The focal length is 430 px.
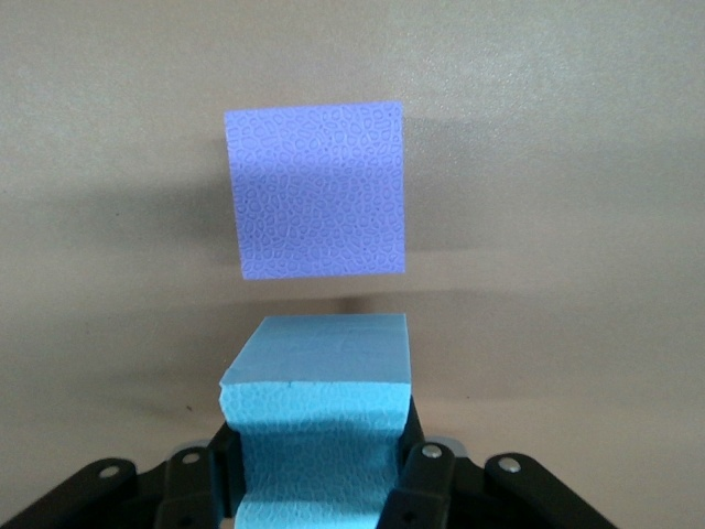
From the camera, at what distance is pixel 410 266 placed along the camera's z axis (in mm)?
212

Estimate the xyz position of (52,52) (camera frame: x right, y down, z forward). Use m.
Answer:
(-0.137, -0.097, 0.191)

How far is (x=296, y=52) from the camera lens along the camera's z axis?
0.618 ft

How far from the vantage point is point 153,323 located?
0.736 feet

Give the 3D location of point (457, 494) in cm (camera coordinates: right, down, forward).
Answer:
(2.4, 5.4, 10.1)

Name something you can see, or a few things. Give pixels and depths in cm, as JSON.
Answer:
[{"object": "blue block", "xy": [321, 431], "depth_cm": 12.9}]

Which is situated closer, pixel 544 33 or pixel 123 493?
pixel 123 493

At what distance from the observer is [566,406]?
23.1 centimetres

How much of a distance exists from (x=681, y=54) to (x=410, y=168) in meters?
0.126

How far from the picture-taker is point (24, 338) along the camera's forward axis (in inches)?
9.01

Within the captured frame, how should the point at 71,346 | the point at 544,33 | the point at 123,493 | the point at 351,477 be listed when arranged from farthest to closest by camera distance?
the point at 71,346 > the point at 544,33 > the point at 351,477 > the point at 123,493

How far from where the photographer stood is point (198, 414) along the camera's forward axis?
0.238 m

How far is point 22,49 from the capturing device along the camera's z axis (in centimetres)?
19.1

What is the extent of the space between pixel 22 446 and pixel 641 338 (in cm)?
35.1

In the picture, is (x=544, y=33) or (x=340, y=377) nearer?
(x=340, y=377)

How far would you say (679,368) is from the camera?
0.223 m

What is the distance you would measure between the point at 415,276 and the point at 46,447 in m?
0.236

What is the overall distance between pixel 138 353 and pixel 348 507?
15.2 centimetres
